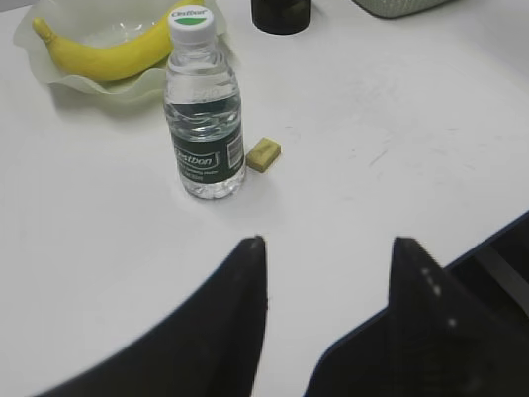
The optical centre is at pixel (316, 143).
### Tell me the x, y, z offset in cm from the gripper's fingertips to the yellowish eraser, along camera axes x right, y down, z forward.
(-5.0, -2.7, 33.8)

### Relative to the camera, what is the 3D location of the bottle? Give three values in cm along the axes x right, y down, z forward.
(-8.3, -2.8, 35.5)

